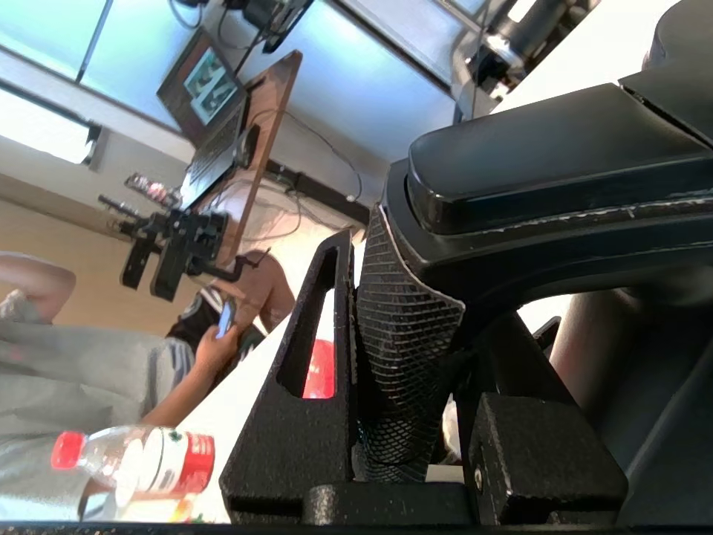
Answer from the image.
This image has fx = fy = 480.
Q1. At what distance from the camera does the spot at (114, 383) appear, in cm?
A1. 105.3 cm.

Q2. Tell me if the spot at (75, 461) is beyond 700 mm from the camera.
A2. No.

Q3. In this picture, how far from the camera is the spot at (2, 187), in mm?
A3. 2663 mm.

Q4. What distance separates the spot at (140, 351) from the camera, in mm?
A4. 1149 mm.

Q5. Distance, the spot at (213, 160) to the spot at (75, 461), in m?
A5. 0.946 m.

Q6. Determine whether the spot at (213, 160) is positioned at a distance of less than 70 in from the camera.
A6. Yes.

